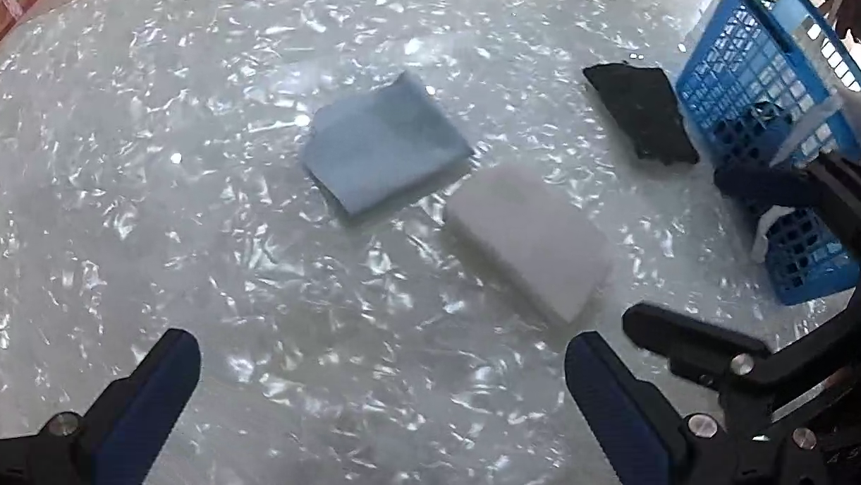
**Is a gripper opening of 5 centimetres wide enough to fit around the light-blue cloth near (371, 147)?
[a] Yes
[b] No**
[b]

**The blue basket near (735, 80) doesn't move. Which way, right or left, does the light-blue cloth near (371, 147) need to travel in the image to reach it?
[a] left
[b] right**
[b]

